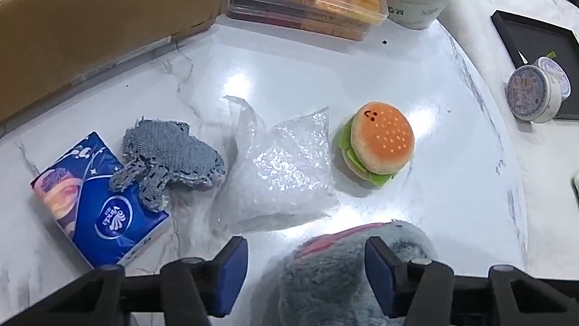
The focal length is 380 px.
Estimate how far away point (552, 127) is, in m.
0.840
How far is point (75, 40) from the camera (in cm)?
18.2
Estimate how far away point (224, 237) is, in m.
0.219
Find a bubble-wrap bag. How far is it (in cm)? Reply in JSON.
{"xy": [279, 183], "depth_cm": 22.1}
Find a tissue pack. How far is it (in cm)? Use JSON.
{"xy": [108, 227], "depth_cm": 17.6}
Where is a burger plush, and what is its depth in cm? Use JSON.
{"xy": [377, 143], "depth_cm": 24.7}
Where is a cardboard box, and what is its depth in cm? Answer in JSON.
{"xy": [139, 6], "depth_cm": 19.8}
